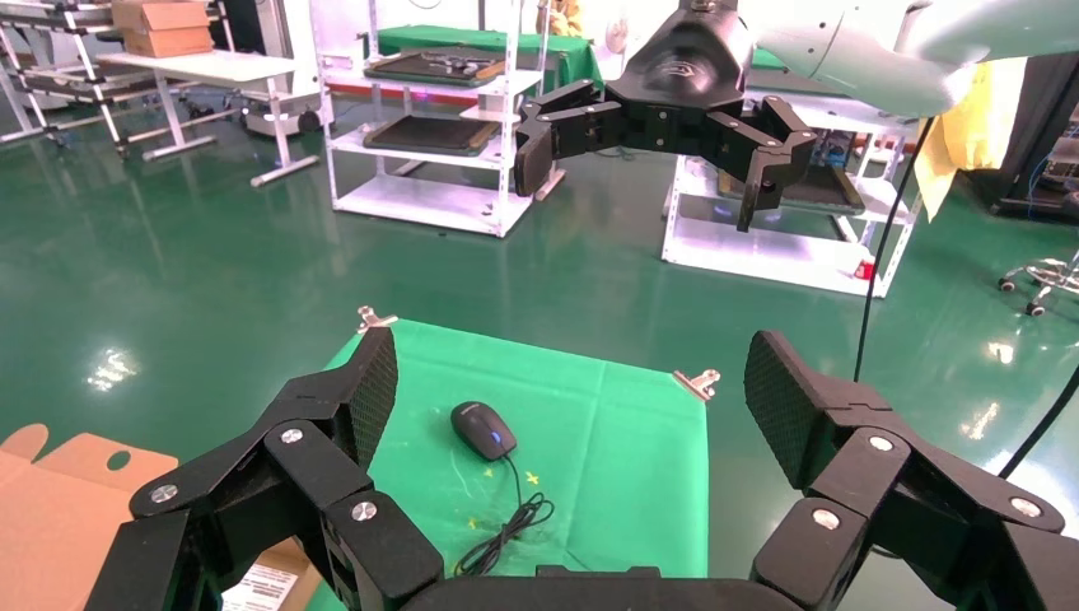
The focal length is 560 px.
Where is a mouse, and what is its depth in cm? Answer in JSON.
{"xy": [481, 427], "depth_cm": 72.3}
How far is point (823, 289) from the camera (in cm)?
231.7
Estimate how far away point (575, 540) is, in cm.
63.6
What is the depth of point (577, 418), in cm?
80.1
